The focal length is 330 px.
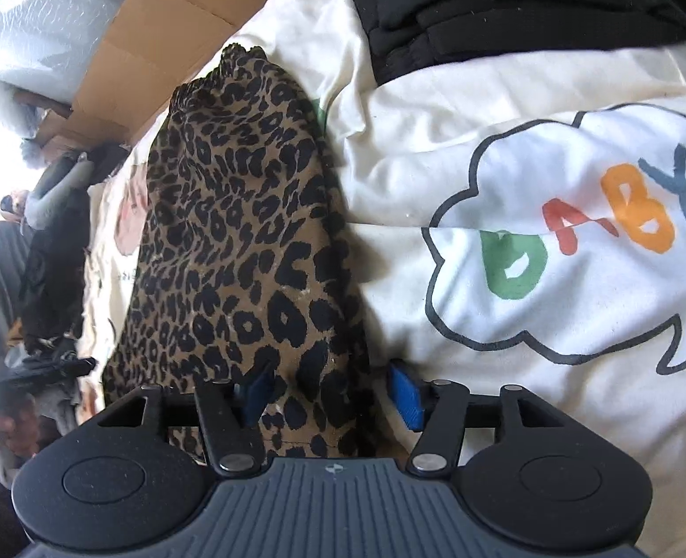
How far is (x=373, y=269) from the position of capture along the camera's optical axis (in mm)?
160

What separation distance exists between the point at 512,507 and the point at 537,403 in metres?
0.041

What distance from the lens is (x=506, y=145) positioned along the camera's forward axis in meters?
0.128

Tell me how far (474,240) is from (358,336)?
2.69 inches

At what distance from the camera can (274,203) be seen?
7.90 inches

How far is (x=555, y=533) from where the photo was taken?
0.032m

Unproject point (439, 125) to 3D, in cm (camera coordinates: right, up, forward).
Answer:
(5.2, 8.4, 16.0)

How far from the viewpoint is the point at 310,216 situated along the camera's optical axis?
0.170 meters

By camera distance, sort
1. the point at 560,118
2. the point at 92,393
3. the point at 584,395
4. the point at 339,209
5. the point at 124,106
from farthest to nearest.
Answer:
the point at 124,106 > the point at 92,393 > the point at 339,209 > the point at 560,118 > the point at 584,395

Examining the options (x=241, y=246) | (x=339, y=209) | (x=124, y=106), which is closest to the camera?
(x=339, y=209)

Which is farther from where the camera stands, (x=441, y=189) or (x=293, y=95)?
(x=293, y=95)

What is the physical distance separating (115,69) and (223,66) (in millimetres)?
444

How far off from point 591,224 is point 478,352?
7.0 centimetres

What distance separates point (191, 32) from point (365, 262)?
0.546m

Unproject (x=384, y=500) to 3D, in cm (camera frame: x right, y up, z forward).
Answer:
(0.7, -3.8, 4.7)

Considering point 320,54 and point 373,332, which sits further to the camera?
point 320,54

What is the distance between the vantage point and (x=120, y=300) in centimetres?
40.5

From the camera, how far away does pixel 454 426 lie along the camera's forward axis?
0.068 m

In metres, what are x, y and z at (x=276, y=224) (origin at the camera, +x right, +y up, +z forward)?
(-0.039, 0.032, 0.190)

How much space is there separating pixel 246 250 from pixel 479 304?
14.7 centimetres

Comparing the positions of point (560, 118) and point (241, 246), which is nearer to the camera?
point (560, 118)

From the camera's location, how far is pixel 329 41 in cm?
23.2

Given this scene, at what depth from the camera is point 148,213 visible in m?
0.336
